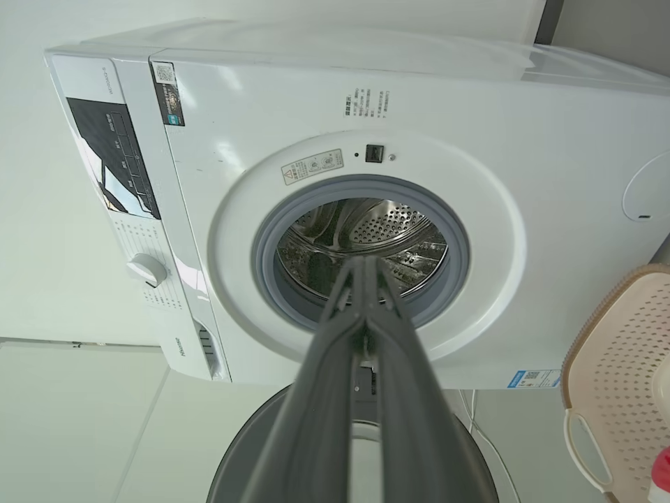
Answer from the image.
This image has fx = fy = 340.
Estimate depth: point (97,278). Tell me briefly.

Point (97,278) lies at roughly 1.477m from the camera.

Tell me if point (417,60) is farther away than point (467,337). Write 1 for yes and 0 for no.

0

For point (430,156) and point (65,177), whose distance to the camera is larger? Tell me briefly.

When point (430,156) and point (65,177) are compared by camera distance, the farther is point (65,177).

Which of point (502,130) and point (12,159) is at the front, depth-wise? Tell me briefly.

Point (502,130) and point (12,159) differ in depth, and the closer of them is point (502,130).

